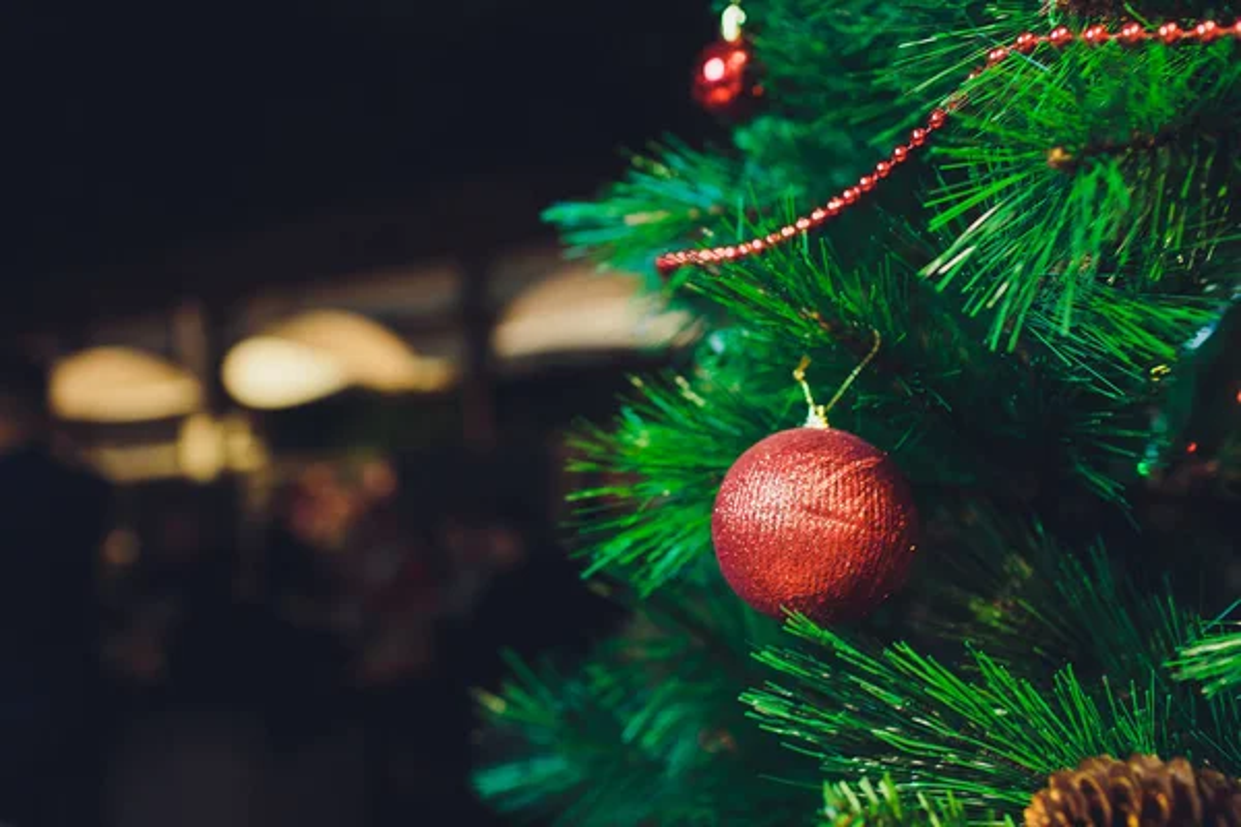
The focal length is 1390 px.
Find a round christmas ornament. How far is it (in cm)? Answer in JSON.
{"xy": [815, 524], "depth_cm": 46.4}
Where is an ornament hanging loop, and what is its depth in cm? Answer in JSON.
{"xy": [824, 410], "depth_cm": 50.5}
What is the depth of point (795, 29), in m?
0.605
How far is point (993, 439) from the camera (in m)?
0.518
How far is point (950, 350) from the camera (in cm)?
50.6
